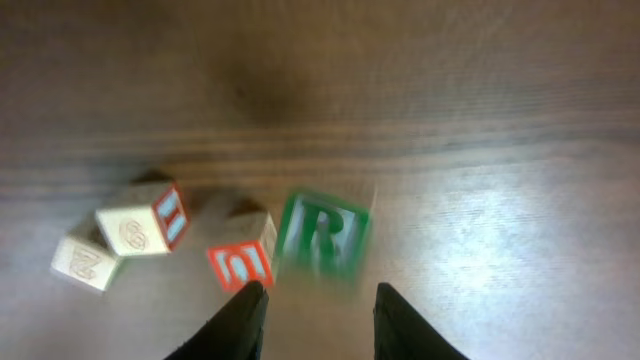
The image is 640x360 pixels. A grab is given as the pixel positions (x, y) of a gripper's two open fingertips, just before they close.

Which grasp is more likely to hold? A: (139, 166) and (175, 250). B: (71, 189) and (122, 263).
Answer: A

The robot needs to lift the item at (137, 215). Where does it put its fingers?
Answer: [[112, 174], [192, 245]]

